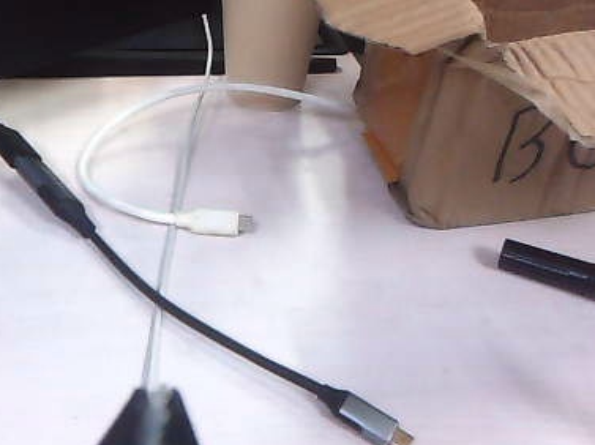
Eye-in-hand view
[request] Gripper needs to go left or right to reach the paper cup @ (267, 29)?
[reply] right
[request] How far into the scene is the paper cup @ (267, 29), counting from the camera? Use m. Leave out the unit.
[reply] 0.444
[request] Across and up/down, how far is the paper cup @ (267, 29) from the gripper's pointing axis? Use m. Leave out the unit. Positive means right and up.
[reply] (0.029, -0.083)
